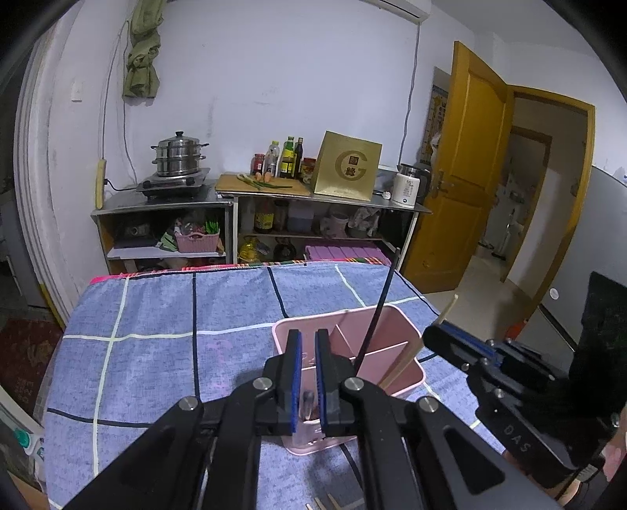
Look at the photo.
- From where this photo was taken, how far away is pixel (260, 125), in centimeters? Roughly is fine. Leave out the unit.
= 122
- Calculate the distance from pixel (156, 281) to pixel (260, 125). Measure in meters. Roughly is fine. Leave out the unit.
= 1.21
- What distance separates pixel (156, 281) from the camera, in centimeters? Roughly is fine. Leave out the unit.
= 42
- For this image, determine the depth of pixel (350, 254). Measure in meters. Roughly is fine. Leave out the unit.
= 1.53
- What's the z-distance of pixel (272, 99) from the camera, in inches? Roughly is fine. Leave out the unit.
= 45
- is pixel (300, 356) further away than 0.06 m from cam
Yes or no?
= yes
